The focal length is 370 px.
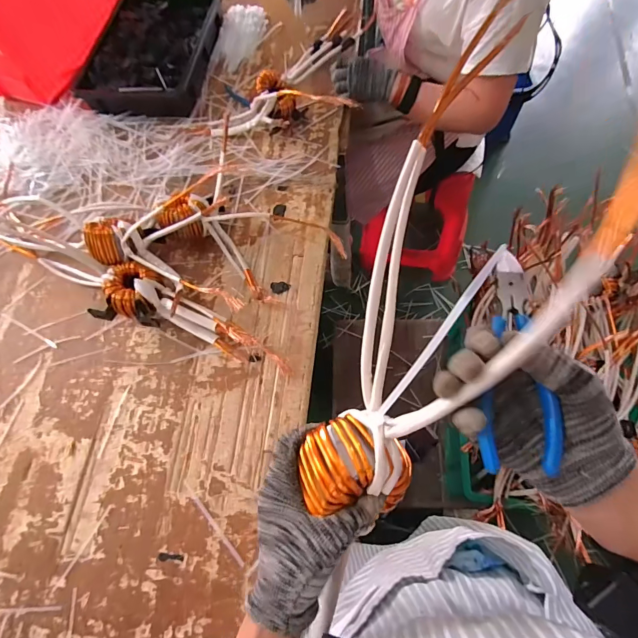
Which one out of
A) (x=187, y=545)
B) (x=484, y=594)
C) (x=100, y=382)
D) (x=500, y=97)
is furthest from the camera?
(x=500, y=97)

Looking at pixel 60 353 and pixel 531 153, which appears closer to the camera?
pixel 60 353

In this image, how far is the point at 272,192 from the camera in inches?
28.25

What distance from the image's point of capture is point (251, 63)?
2.960ft

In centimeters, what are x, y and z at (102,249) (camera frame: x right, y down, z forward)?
(-33.8, -10.7, 60.2)

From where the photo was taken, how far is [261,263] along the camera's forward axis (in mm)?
655

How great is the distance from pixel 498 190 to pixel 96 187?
1.716m

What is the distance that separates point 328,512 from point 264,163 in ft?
2.236

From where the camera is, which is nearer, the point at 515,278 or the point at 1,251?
the point at 515,278

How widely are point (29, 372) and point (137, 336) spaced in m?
0.180

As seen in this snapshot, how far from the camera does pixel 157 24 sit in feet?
3.012

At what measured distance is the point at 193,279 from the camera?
2.132 ft

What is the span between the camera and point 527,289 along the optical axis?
2.908 ft

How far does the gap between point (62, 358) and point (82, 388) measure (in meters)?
0.073

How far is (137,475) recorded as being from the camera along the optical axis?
53.3cm

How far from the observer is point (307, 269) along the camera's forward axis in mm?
637

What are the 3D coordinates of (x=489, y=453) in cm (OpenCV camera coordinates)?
(10.8, 8.6, 22.7)

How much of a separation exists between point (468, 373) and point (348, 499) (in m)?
0.123

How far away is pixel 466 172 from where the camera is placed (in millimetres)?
1073

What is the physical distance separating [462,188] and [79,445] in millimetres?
1119

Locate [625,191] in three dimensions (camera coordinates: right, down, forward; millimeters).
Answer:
(838, -345, 996)

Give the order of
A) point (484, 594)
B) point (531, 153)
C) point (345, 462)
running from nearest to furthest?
point (345, 462) → point (484, 594) → point (531, 153)

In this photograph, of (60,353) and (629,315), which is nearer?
(60,353)
